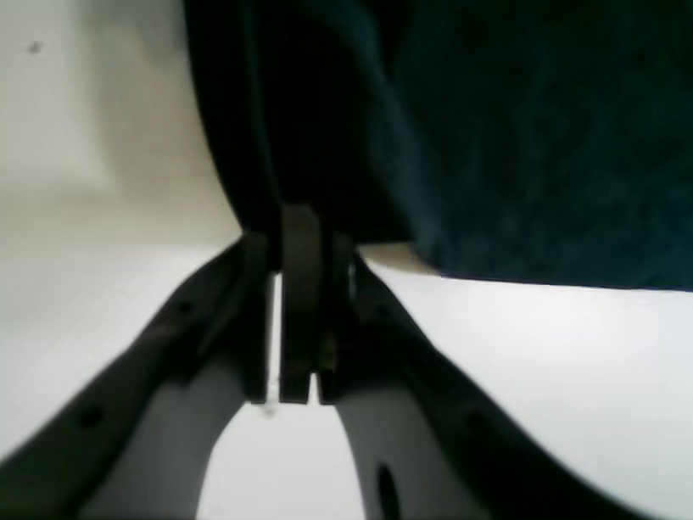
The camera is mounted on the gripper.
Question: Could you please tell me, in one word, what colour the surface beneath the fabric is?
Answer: White

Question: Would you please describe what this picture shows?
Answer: A black gripper is at the edge of a dark, bluish-green piece of fabric lying on a pale surface.

Question: The point at (542,120) and point (473,88): distance?
Answer: Around 0.031 m.

Question: distance from camera to point (473,88)?
Answer: It's 0.169 m away.

Question: Between point (367,304) and point (448,106), what's closest to the camera?
Answer: Point (367,304) is closest.

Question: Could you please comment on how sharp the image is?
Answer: Rather soft and blurry

Question: Are the camera and the point at (542,120) more than 0.3 m apart? Yes or no?
Answer: no

